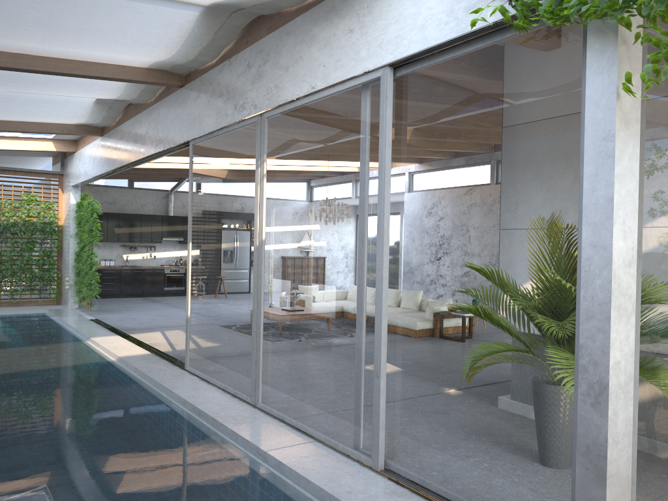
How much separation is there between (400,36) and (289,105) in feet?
4.77

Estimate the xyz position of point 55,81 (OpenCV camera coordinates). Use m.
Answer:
(-3.46, -2.09, 7.18)

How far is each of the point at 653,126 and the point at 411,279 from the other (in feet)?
5.36

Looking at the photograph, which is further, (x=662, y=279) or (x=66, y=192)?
(x=66, y=192)

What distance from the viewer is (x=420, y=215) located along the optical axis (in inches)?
147

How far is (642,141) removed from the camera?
8.93 feet

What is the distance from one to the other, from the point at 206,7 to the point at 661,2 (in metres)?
4.05

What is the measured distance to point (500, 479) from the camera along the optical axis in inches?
125

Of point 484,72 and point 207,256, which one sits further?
point 207,256

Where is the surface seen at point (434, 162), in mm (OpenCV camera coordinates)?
(628, -551, 3630)

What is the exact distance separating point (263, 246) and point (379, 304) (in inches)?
69.2

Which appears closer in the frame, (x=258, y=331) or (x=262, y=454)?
(x=262, y=454)

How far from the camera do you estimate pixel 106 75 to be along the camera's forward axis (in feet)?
21.6

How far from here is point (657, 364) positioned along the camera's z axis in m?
2.92

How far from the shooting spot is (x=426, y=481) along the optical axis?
11.9 ft

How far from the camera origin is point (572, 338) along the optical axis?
283cm

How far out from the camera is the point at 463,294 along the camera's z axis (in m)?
3.41

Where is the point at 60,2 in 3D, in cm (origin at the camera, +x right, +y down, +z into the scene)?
(-230, -209, 486)

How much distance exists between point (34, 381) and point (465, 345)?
5.19 m

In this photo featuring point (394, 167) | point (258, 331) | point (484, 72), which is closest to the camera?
point (484, 72)

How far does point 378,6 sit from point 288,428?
3.31 metres

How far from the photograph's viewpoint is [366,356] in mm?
4032

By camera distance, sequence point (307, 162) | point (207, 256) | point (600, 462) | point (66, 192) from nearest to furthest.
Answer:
1. point (600, 462)
2. point (307, 162)
3. point (207, 256)
4. point (66, 192)
